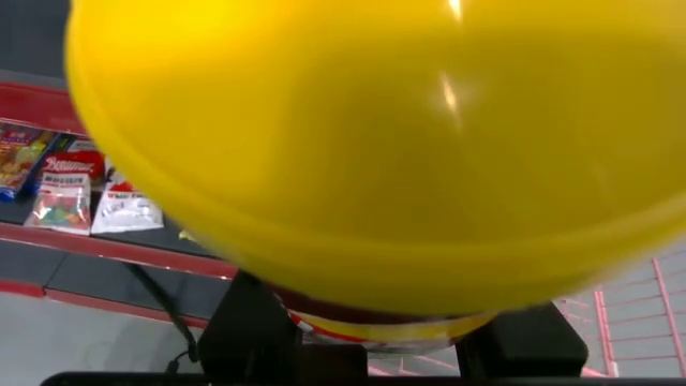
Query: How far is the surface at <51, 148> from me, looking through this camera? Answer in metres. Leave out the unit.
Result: 0.754
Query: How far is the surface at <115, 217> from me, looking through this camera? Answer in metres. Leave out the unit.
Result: 0.688
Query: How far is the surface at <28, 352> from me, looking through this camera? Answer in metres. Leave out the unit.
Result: 1.015
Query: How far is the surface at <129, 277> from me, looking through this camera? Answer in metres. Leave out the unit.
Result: 1.060
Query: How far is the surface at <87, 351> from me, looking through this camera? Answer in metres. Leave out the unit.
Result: 1.012
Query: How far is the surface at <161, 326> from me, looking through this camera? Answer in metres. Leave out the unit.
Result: 1.040
